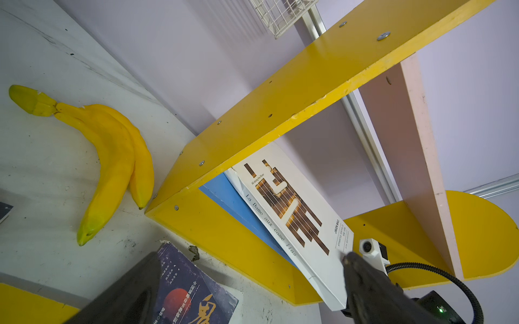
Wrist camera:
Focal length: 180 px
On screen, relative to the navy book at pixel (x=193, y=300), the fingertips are higher.
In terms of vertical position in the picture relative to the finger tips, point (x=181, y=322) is further down.
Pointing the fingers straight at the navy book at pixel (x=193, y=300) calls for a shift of 9.0 centimetres to the left and 20.6 centimetres down.
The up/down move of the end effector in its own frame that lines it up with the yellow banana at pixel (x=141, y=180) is 7.0 centimetres down.
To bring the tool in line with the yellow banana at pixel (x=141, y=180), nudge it left.
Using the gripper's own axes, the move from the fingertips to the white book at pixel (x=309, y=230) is 10.1 centimetres to the right, 17.7 centimetres down and 18.7 centimetres forward.
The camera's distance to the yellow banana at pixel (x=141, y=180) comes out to 28.9 centimetres.
